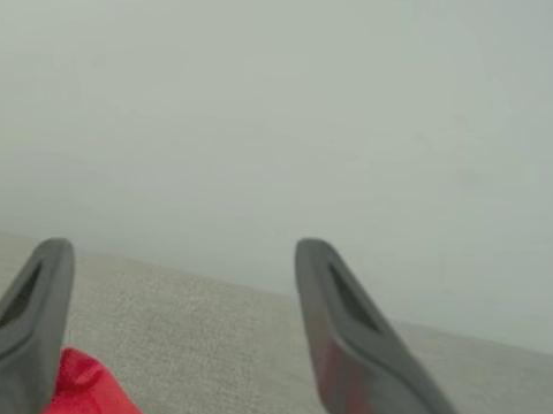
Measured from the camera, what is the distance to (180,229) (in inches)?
24.98

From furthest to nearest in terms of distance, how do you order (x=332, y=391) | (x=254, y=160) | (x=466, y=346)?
(x=254, y=160)
(x=466, y=346)
(x=332, y=391)

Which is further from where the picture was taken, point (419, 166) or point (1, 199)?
point (1, 199)

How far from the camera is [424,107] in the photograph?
0.566 metres

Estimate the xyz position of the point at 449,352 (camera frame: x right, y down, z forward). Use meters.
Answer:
(0.120, 0.103, 0.419)

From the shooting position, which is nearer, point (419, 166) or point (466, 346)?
point (466, 346)

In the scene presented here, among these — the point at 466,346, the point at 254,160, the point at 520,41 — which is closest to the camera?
the point at 466,346

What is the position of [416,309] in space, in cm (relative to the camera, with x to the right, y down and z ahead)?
(14.9, 11.3, 64.3)

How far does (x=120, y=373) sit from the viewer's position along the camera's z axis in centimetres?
30.7

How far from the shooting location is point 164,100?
1.913ft

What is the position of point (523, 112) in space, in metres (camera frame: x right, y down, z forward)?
(0.222, -0.086, 0.561)

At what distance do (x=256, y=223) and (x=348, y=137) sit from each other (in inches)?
5.25

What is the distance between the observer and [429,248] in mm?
616

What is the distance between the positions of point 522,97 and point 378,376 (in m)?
0.533

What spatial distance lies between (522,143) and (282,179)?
0.224m

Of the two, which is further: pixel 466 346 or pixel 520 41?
pixel 520 41

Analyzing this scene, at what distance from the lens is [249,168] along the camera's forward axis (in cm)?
60.2

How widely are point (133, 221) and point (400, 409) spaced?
58.9 cm

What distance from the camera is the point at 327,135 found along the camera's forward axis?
1.913 ft

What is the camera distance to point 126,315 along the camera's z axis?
364 millimetres

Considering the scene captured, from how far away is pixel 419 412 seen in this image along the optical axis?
0.246 feet

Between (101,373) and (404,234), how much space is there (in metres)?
0.424

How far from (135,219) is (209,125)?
0.466ft
